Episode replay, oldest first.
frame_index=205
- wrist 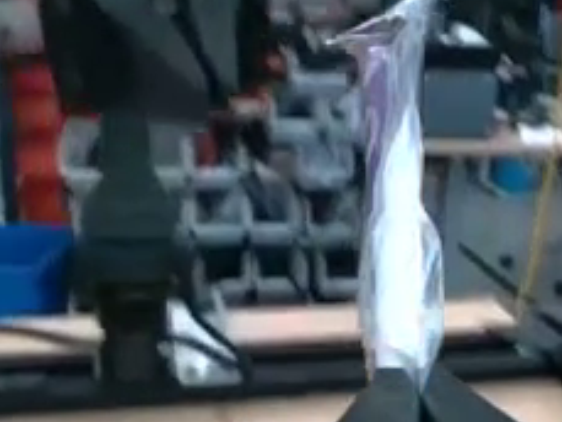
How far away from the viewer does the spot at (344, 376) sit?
I'd say 64.1 cm.
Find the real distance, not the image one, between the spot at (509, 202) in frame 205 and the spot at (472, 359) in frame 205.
Just about 316.5 cm.
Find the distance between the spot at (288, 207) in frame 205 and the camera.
231.7 cm from the camera.
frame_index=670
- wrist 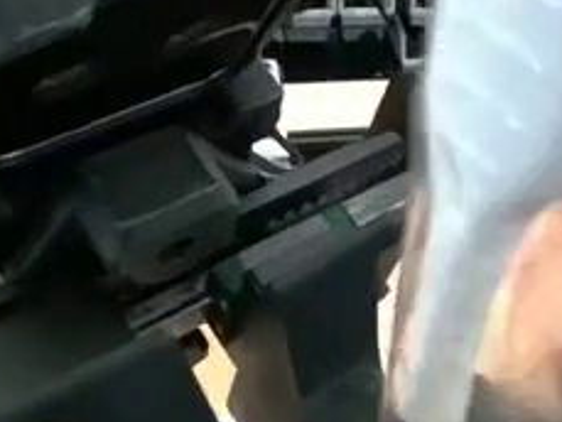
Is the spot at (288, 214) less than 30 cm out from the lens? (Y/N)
Y.
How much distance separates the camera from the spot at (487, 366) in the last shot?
It's roughly 9.0 cm from the lens.
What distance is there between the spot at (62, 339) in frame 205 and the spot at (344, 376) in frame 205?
Roughly 25.3 cm in a straight line.
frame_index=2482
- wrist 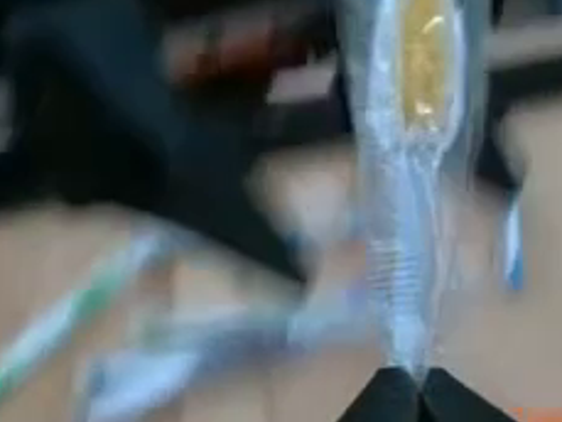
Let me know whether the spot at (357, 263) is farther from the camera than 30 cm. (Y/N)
Y.
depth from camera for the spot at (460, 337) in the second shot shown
Approximately 8.7 cm.
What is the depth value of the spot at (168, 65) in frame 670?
I'd say 11.6 cm.
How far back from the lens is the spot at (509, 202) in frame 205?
Roughly 370.1 cm from the viewpoint.
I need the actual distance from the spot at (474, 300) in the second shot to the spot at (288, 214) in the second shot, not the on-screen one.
They're about 6.4 cm apart.
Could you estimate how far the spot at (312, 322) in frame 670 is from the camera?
The depth is 13.3 cm.
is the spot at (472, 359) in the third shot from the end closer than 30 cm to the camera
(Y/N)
N.
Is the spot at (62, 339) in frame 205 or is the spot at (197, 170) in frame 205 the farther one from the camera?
The spot at (197, 170) in frame 205 is the farther one.
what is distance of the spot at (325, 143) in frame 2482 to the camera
The depth is 66.5 cm.
